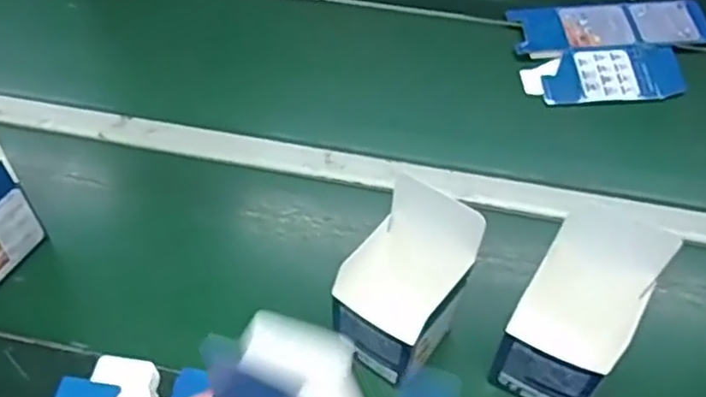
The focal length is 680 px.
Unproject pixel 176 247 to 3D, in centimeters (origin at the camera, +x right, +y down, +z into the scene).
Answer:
(-18.9, 5.3, 72.1)

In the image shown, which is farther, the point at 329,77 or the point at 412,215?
the point at 329,77

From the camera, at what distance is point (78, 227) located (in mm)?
706

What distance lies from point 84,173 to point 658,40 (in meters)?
0.685

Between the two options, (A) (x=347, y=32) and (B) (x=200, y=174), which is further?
(A) (x=347, y=32)

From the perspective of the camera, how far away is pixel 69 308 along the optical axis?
671 millimetres

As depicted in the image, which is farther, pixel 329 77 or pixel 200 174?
pixel 329 77

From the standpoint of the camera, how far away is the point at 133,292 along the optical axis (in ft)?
2.289

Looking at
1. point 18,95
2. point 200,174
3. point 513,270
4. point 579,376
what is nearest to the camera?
point 579,376

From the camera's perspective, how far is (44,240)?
2.260 ft

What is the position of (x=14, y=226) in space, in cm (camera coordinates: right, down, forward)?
(-32.4, 2.7, 63.6)

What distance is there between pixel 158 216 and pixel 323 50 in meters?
0.322

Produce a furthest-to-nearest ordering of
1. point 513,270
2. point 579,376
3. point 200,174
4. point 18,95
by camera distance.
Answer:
point 18,95
point 200,174
point 513,270
point 579,376

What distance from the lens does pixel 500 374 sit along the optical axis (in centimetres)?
60.2

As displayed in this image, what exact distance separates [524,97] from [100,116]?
496mm

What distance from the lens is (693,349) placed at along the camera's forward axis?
0.763 meters

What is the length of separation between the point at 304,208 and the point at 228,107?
23.3cm

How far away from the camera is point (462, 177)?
748mm

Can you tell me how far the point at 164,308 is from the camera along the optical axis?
70.0 centimetres

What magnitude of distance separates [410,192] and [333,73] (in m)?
0.395

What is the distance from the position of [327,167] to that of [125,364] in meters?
0.354

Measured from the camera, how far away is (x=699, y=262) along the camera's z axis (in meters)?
0.728

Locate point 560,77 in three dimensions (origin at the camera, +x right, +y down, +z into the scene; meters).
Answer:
(0.241, -0.141, 0.814)
